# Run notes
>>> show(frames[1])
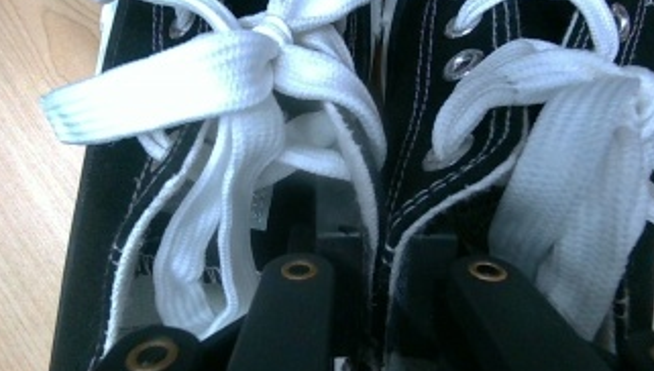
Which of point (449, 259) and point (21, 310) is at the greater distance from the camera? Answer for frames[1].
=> point (21, 310)
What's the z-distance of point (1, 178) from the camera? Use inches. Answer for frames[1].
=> 7.1 inches
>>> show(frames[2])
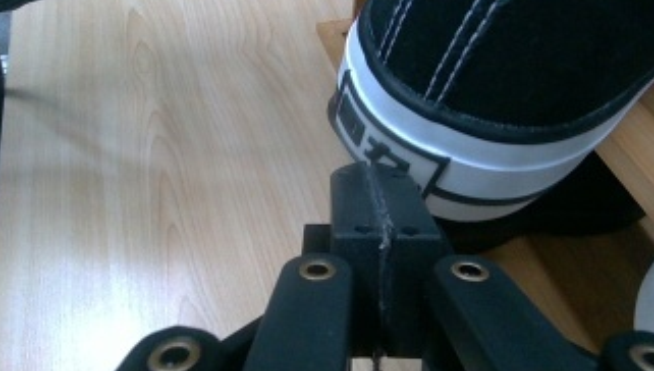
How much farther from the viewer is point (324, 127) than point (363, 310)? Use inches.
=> 12.1 inches
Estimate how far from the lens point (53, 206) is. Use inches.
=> 13.2 inches
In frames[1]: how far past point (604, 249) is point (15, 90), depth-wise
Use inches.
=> 4.4 inches
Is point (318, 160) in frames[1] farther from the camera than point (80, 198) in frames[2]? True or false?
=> false
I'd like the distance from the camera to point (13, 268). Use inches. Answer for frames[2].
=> 12.1 inches
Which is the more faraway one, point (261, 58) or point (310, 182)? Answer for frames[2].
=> point (261, 58)
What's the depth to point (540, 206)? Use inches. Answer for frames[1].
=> 3.2 inches
